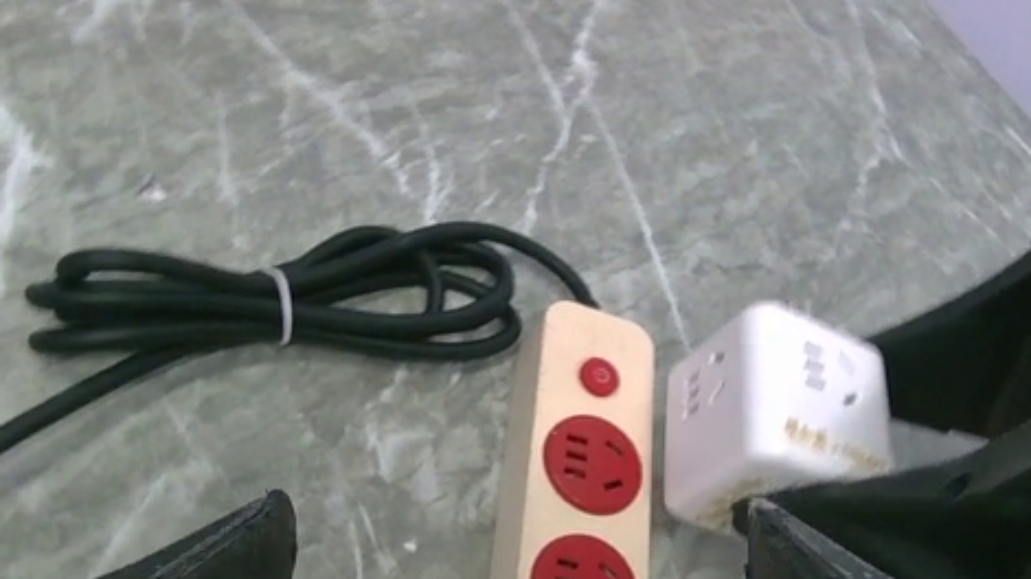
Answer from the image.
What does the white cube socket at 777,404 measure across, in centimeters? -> 7.7 centimeters
